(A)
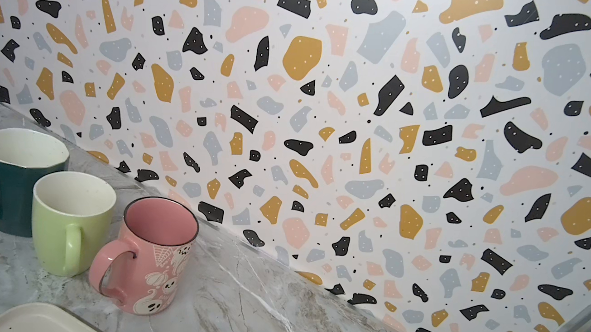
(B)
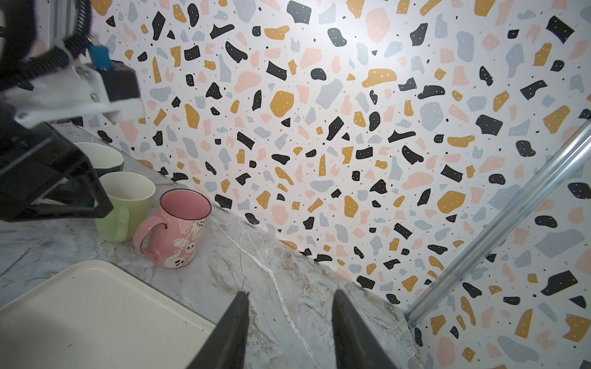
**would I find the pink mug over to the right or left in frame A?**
left

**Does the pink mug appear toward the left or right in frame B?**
left

